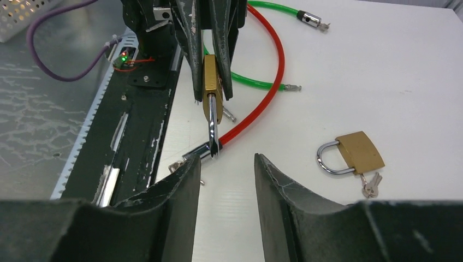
The camera is separated from the small silver key at <370, 191> by 35 centimetres.
The camera is separated from the small brass padlock by 37 centimetres.
Edge to edge, the small brass padlock spans 6 centimetres.
